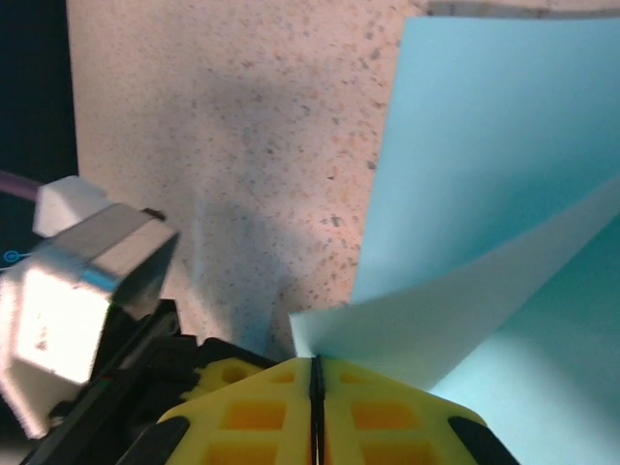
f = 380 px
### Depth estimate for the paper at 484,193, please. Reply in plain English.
Roughly 3.9 inches.

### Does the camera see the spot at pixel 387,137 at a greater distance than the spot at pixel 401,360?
yes

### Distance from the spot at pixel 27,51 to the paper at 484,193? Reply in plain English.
Best guess: 24.7 inches.

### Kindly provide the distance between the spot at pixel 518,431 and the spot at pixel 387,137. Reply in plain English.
I'd say 3.6 inches.

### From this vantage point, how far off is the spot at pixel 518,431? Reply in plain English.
Around 3.9 inches.

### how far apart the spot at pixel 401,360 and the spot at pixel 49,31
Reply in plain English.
~25.0 inches

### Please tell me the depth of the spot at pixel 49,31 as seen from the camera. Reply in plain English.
Depth: 19.9 inches.

